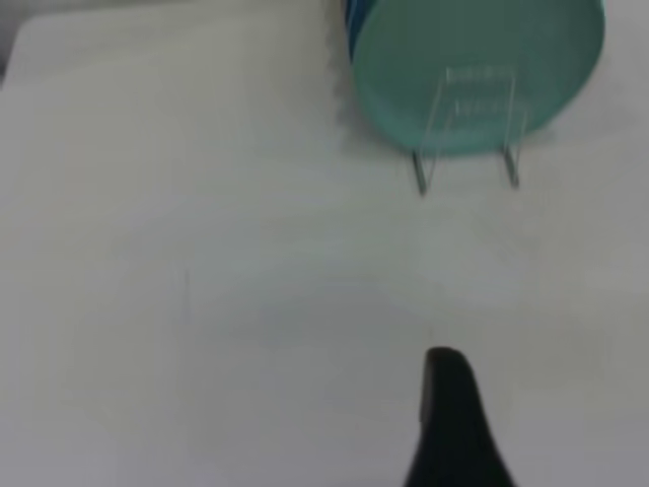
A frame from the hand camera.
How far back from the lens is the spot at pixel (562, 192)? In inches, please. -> 21.9 inches
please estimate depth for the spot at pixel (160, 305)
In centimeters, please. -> 51.8 centimeters
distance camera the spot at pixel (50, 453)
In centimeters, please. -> 46.5 centimeters
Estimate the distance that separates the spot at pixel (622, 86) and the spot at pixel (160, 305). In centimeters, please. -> 48.1 centimeters
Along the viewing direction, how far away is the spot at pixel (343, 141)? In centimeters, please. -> 59.3 centimeters
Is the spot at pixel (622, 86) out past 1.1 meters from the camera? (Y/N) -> N
